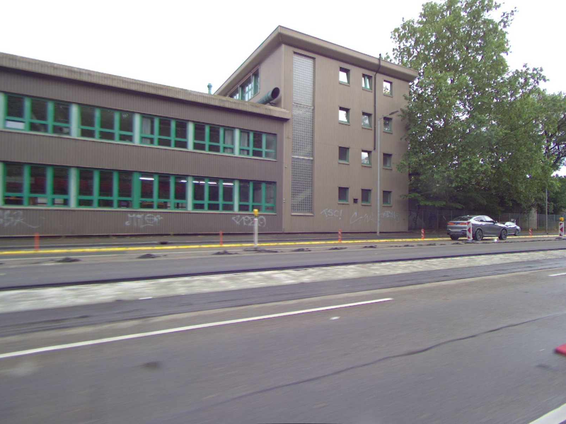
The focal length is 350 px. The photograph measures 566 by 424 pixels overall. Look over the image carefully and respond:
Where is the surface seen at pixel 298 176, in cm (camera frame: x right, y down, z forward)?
(135, -298, 3061)

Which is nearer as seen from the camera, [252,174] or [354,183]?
[252,174]

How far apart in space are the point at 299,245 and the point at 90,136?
53.2 ft

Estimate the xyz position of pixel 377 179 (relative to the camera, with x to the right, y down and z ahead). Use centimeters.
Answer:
(849, -278, 3089)

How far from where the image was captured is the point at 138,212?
24.5 meters

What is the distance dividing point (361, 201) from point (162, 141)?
18918 millimetres

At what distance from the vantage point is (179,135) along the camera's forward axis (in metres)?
31.7

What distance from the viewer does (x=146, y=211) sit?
24.6m

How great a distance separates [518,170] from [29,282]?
4070 cm

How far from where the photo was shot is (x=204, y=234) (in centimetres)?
2548

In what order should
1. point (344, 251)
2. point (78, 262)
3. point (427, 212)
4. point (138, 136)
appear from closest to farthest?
point (78, 262), point (344, 251), point (138, 136), point (427, 212)

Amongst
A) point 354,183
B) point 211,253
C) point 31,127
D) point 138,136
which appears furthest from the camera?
point 354,183

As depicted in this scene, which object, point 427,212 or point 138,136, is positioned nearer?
point 138,136

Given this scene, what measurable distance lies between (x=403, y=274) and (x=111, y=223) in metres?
20.5

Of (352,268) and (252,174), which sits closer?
(352,268)

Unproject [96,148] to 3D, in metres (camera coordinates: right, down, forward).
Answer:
(-12.08, -3.98, 23.27)

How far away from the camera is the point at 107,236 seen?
74.5 ft

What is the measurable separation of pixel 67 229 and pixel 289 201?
16.0 m

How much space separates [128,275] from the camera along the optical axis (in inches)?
326

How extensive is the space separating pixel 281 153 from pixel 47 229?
17.1 metres

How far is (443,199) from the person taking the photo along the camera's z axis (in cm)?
3436

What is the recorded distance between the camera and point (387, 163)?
117 ft

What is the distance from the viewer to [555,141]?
174 ft
